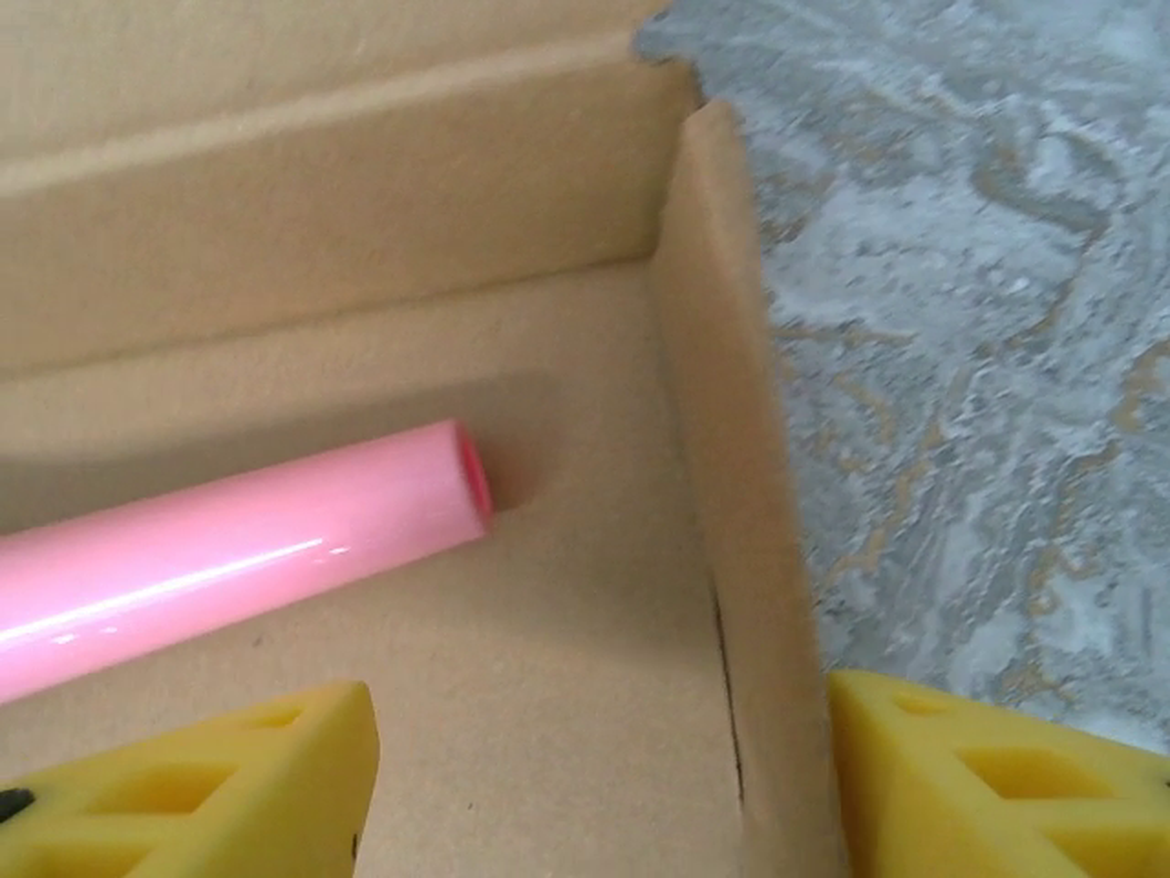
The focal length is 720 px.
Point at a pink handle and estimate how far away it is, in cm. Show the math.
Pixel: (220, 558)
Edge pixels: (208, 483), (252, 614)
Apparent span = √((252 − 208)² + (614 − 483)²) = 138 px
Physical span ≈ 2.4 cm
Distance from the camera = focal length × physical span ÷ apparent span = 720 × 2.4 ÷ 138 = 12.5 cm
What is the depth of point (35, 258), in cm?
12.2
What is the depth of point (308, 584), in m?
0.122
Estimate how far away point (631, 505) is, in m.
0.136
